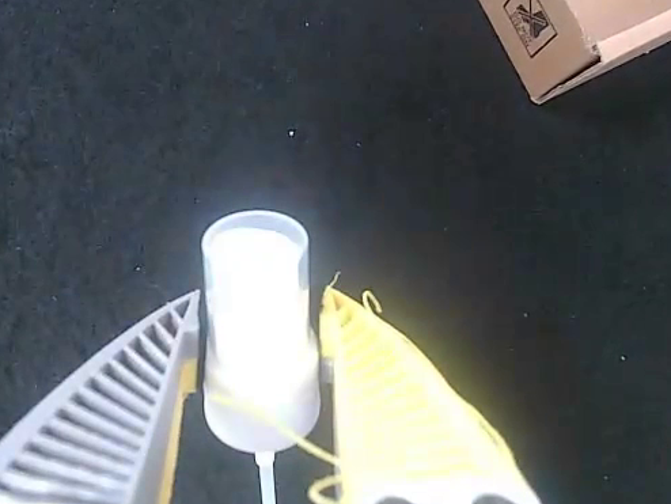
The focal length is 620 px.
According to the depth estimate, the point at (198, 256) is 0.238 meters from the camera.
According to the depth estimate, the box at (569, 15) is 0.193 meters from the camera.
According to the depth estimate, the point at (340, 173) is 0.244 meters from the camera.
